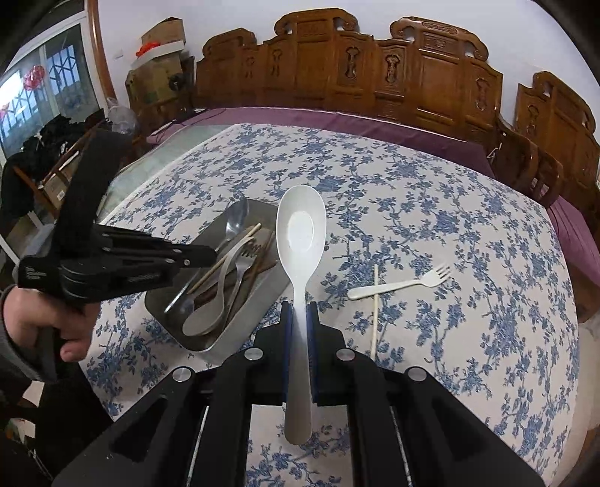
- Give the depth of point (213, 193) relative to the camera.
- 43.7 centimetres
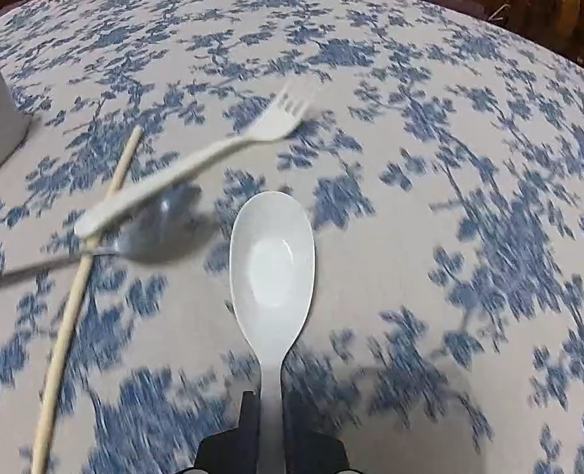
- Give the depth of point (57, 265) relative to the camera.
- 15.5 centimetres
